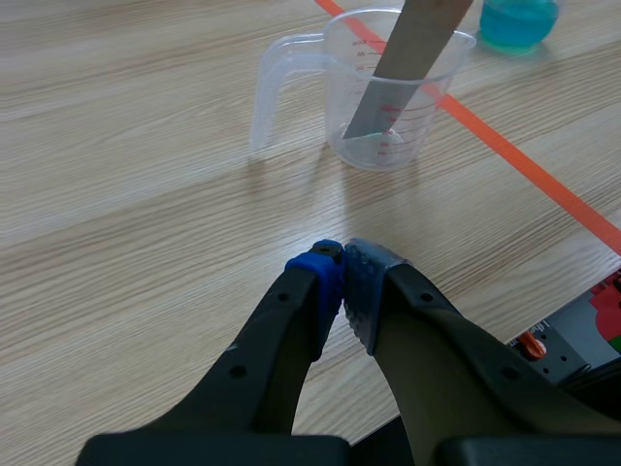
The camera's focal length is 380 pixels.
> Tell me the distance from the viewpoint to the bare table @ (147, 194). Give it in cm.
27.6 cm
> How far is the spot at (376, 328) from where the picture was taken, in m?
0.100 m
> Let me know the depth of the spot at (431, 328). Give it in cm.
7.7 cm
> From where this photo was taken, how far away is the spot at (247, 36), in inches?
16.2 in
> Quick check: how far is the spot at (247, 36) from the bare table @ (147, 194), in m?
0.237 m
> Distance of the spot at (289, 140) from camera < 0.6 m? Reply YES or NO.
YES
